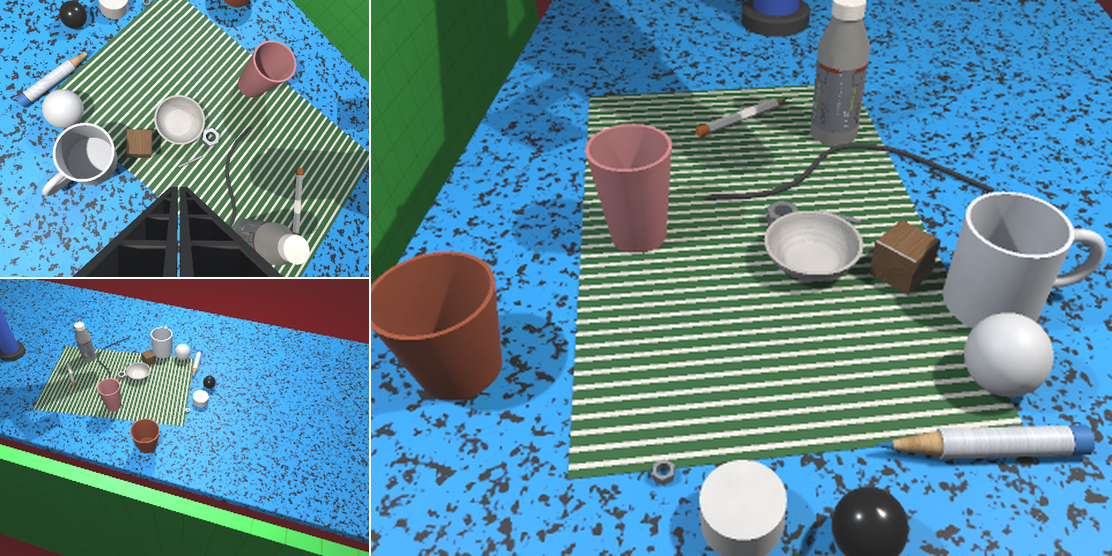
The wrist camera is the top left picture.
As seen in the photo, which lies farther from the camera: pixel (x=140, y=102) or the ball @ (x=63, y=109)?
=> pixel (x=140, y=102)
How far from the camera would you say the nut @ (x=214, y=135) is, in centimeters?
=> 46.7 cm
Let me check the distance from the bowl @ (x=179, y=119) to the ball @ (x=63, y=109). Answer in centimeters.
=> 17.7 cm
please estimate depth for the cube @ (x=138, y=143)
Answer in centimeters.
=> 41.5 cm
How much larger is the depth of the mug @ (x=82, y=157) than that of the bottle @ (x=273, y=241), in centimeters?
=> 9.1 cm
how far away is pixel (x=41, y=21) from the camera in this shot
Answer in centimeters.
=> 46.7 cm
